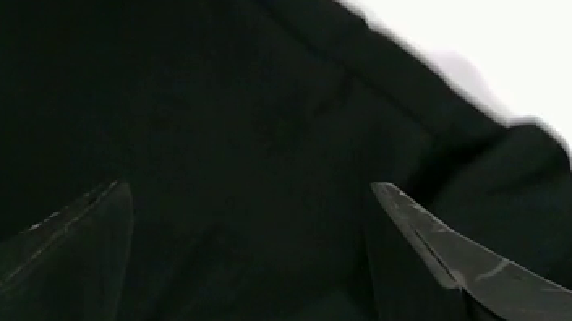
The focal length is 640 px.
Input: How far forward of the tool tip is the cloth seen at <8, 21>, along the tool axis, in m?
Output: 0.078 m
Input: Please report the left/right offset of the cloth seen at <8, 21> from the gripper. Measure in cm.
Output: 8.5 cm left
